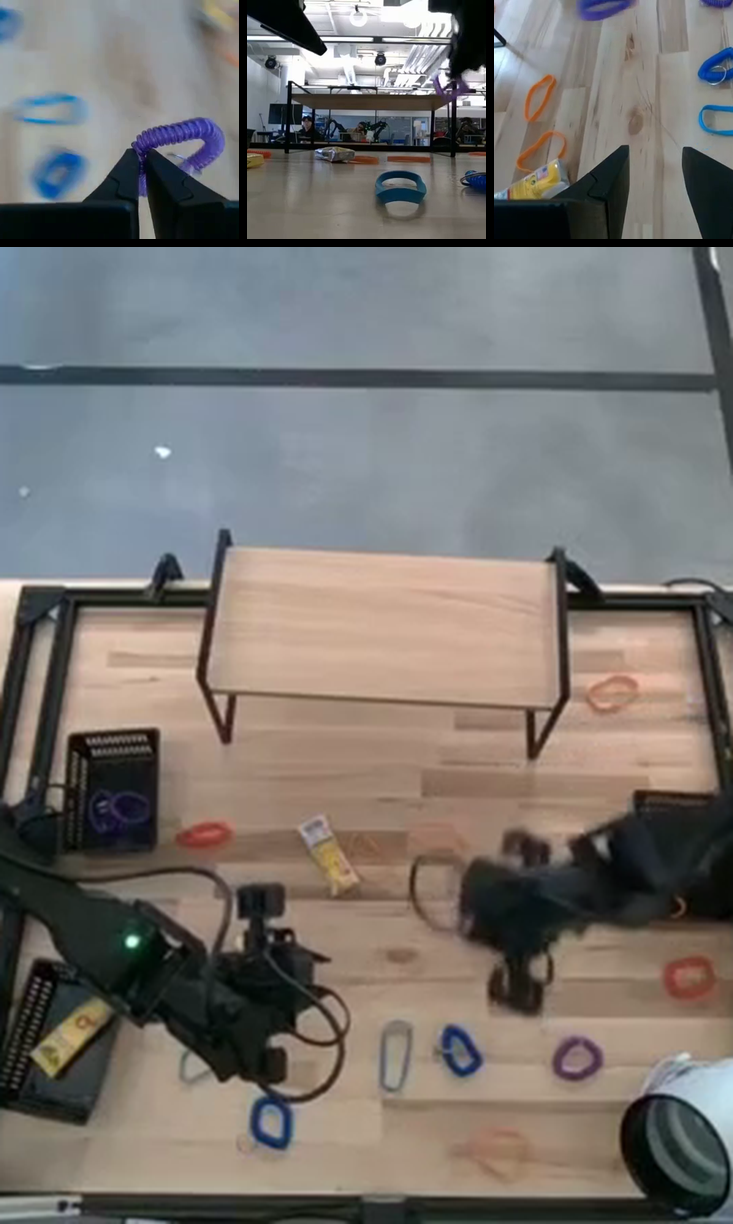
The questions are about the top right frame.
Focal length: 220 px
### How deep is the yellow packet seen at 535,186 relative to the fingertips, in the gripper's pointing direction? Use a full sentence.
The fingertips would draw level with the yellow packet seen at 535,186 after a forward move of 4 inches.

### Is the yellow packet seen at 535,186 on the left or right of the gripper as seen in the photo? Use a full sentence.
To line up with the yellow packet seen at 535,186, the gripper must shift left.

